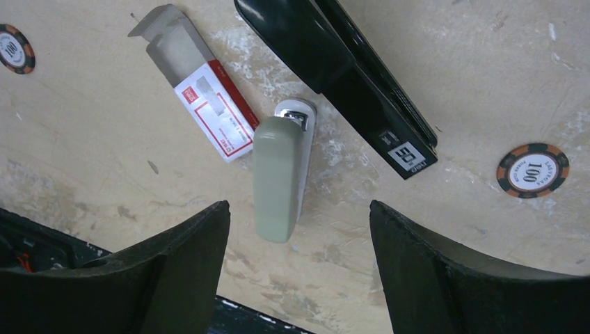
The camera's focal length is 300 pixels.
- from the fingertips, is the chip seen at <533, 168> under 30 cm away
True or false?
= true
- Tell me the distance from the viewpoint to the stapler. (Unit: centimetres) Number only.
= 13.4
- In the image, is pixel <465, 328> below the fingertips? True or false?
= true
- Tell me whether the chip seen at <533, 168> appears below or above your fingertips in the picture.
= above
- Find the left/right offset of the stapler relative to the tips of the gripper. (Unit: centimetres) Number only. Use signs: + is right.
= 0.5
